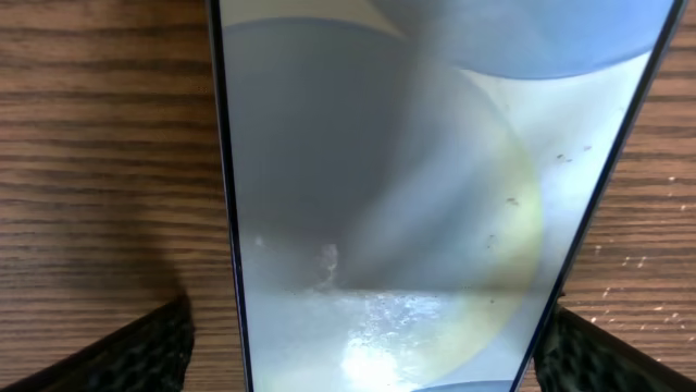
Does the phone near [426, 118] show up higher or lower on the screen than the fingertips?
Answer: higher
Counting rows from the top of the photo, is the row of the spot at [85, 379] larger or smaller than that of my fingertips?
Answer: larger
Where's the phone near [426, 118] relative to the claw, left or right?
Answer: right
